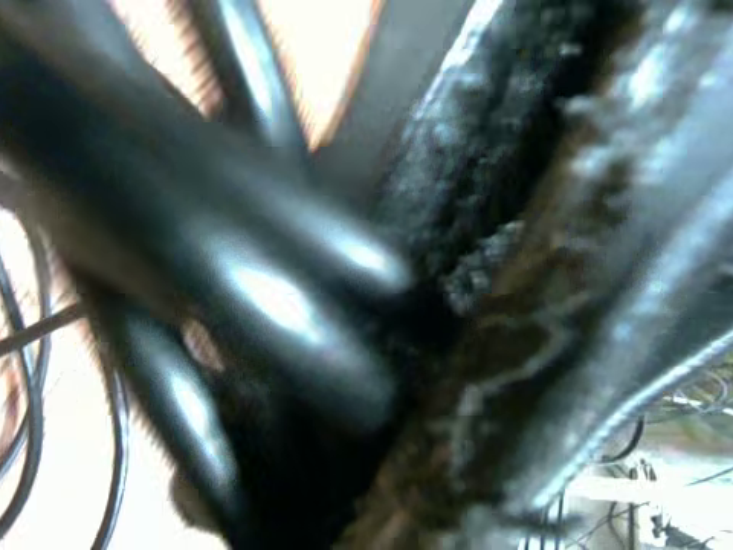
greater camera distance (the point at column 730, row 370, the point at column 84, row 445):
The point at column 730, row 370
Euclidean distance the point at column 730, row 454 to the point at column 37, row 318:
1583 mm
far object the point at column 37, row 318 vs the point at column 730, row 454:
The point at column 730, row 454
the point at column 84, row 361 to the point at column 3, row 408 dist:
34 mm
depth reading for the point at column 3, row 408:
200 mm
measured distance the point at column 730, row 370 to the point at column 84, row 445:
1484 mm
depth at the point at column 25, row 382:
207 mm
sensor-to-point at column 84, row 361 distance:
222 mm
